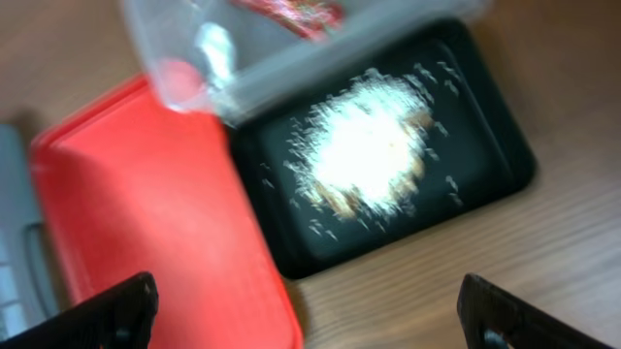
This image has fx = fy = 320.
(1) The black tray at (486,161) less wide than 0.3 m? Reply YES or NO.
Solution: YES
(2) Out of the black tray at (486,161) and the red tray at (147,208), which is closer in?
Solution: the black tray
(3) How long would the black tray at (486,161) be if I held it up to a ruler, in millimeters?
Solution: approx. 273 mm
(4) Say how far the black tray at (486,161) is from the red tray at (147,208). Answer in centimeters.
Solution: approx. 41.4 cm
